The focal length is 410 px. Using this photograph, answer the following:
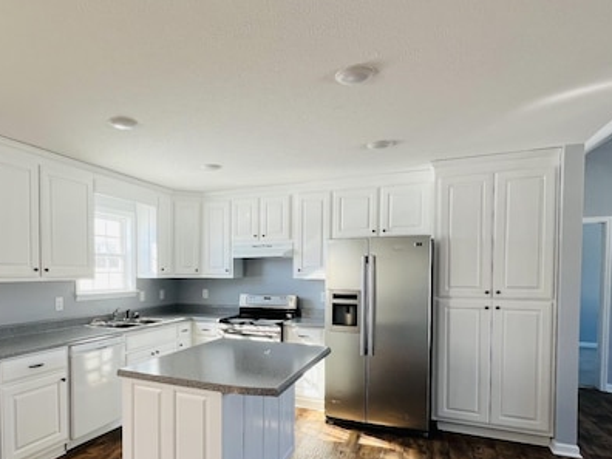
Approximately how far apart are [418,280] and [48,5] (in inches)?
124

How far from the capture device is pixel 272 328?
4.08 meters

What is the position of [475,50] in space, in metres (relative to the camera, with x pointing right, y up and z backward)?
(0.69, 0.75, -2.05)

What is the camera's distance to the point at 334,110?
263cm

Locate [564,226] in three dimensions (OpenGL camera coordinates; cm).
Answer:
(192, -2, -357)

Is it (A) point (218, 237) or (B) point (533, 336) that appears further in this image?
(A) point (218, 237)

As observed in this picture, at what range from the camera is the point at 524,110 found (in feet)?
9.29

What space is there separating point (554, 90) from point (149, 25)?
2097 millimetres

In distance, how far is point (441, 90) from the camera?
2450 millimetres

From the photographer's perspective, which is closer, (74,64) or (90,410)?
(74,64)

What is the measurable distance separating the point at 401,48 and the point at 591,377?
5.56 metres

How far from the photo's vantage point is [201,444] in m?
1.84

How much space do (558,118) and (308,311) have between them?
2.79m

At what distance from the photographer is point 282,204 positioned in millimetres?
4601

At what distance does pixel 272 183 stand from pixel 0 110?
266 cm

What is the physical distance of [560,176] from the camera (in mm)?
3656

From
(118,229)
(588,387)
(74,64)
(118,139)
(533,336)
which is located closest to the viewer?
(74,64)

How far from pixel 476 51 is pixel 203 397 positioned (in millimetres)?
1983

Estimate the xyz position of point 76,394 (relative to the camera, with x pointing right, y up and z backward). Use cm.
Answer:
(-178, -128, -281)

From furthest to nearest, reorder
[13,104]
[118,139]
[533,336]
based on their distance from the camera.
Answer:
[533,336]
[118,139]
[13,104]

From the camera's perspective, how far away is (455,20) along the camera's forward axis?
1812mm

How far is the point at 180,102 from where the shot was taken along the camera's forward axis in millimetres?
2373

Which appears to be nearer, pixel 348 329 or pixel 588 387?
pixel 348 329
